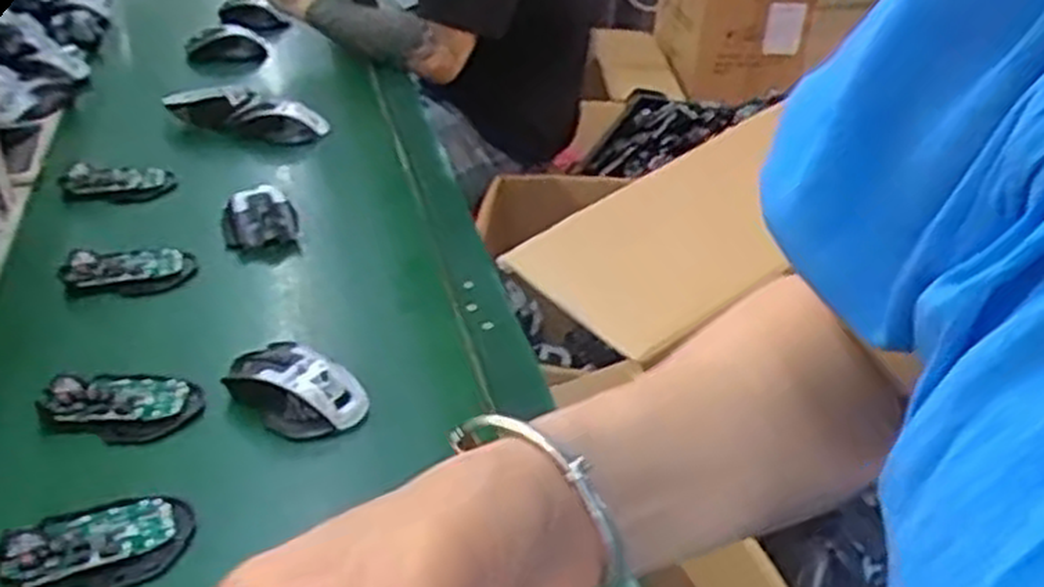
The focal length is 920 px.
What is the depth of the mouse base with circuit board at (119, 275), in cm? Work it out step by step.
Opposite edges: (57, 273), (197, 271)
True size ~ 13.2 cm
Size in the image = sqrt((197 - 57)**2 + (273 - 271)**2) = 140 px
Distance = focal length * true size / size in the image = 920 * 13.2 / 140 = 86.7 cm
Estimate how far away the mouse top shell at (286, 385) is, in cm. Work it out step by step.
Opposite edges: (252, 350), (345, 431)
True size ~ 9.7 cm
Size in the image = sqrt((345 - 252)**2 + (431 - 350)**2) = 123 px
Distance = focal length * true size / size in the image = 920 * 9.7 / 123 = 72.6 cm
